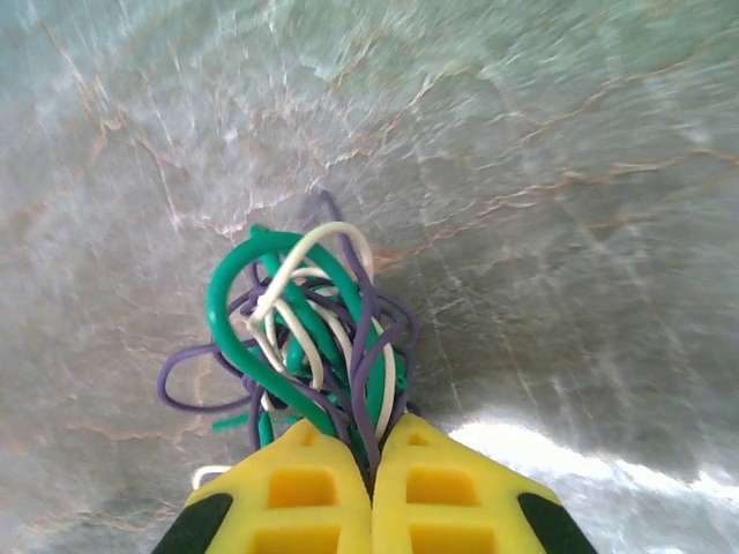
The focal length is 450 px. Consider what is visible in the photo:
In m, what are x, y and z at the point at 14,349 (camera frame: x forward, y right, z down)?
(0.225, -0.181, 0.038)

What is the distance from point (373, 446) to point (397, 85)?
93 millimetres

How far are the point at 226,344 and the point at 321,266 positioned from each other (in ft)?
0.078

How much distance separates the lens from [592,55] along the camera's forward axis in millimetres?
102

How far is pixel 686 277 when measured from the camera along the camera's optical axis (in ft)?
0.322

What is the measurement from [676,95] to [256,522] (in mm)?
113

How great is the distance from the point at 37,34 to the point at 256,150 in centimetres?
13.1

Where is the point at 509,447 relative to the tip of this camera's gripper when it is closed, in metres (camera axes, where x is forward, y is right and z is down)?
(0.026, 0.036, 0.011)

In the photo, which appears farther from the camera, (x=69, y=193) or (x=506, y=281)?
(x=69, y=193)

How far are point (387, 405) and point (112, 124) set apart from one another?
0.162 m

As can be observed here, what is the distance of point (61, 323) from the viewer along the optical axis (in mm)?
205

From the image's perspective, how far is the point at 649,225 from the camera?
3.95 inches

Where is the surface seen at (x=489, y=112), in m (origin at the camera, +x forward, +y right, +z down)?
(0.113, 0.029, -0.040)

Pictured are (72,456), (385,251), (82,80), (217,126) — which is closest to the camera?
(385,251)

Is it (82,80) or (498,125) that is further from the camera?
(82,80)

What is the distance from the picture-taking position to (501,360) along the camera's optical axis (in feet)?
0.387

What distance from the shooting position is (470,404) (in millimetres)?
123

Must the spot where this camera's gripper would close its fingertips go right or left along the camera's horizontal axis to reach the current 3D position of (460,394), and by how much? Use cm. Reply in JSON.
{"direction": "right", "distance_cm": 2.3}

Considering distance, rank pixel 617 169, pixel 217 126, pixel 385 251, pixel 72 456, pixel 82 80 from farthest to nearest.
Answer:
pixel 72 456 → pixel 82 80 → pixel 217 126 → pixel 385 251 → pixel 617 169

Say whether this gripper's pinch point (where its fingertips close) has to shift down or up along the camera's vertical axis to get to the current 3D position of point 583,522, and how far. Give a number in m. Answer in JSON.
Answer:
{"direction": "down", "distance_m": 0.028}

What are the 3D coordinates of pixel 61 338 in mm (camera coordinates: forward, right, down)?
(206, -144, 30)

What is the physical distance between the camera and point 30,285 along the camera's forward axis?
213mm

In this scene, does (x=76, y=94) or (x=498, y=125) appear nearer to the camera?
(x=498, y=125)

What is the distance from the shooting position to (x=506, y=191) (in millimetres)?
113

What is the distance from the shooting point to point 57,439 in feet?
0.708

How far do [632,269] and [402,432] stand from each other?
0.065 metres

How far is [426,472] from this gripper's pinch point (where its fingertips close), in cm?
2.4
